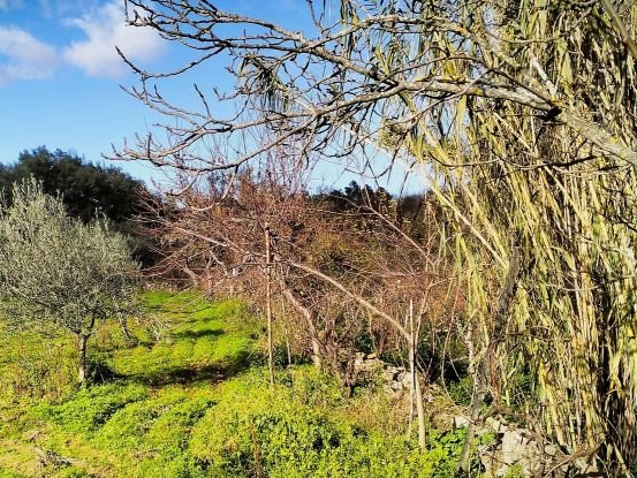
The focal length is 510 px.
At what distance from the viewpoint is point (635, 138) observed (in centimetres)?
146

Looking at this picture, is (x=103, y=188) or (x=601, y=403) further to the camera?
(x=103, y=188)

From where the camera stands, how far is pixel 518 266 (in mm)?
2487

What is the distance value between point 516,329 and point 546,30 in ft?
4.84

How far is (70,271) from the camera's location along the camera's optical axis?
865 centimetres

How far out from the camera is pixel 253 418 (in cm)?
595

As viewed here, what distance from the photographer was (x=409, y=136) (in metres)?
2.42

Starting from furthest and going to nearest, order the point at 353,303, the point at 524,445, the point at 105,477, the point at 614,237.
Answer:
the point at 353,303 → the point at 105,477 → the point at 524,445 → the point at 614,237

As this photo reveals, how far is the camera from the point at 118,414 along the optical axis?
24.5 feet

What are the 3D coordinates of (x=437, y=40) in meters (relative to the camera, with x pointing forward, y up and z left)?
(2.29, 0.86, -0.50)

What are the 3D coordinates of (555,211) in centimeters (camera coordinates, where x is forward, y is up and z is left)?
(239, 12, -103)

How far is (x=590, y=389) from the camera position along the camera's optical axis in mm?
2394

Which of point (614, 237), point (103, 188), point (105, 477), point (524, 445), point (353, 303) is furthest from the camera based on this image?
point (103, 188)

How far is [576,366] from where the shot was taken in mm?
2426

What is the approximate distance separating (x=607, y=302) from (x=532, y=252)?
36 centimetres

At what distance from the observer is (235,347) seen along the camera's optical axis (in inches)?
460

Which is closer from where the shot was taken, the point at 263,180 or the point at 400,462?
the point at 400,462

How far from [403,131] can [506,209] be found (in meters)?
1.13

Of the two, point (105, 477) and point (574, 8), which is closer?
point (574, 8)

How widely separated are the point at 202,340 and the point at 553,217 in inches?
446

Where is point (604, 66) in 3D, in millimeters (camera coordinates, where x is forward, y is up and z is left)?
(1870, 589, -959)

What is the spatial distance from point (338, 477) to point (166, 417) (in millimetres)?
3614

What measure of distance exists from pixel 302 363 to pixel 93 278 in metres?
4.32
